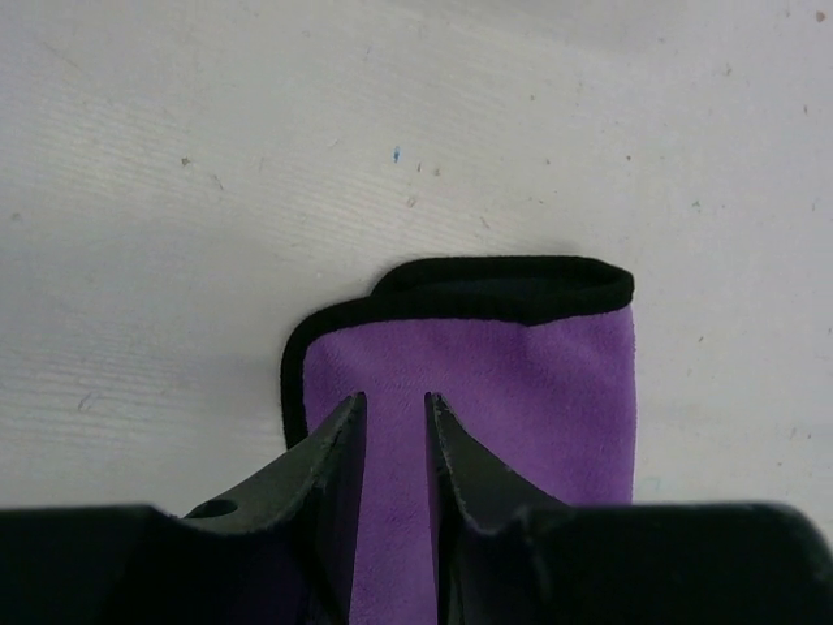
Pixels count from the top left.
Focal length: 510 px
Q1. How should I move, left or right, to get my gripper in line with the purple towel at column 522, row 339?
A1. Right

Q2. So if I just push forward from here, do I pass within 4.9 cm of the black hem? Return a boolean.
A2. True

Q3. How far away along the pointing direction is the purple towel from the gripper fingertips?
A3. 6.2 cm

Q4. remaining TCP advance to the black hem?
A4. 6.1 cm

